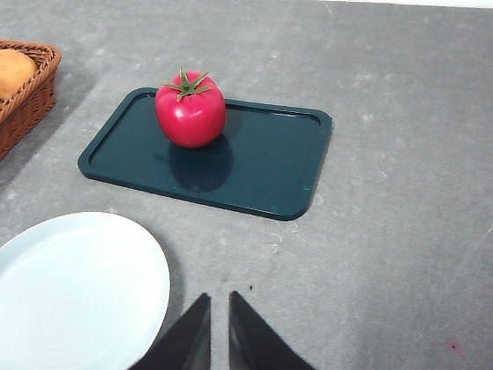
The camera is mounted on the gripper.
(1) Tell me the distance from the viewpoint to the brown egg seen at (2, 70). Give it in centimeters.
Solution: Approx. 48.6cm
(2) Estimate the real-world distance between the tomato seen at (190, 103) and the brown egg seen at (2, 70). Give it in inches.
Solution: Approx. 9.9in
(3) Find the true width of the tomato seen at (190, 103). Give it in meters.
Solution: Approx. 0.073m
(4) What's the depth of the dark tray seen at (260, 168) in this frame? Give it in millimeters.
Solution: Approx. 425mm
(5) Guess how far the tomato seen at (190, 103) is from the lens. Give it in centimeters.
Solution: Approx. 41.2cm
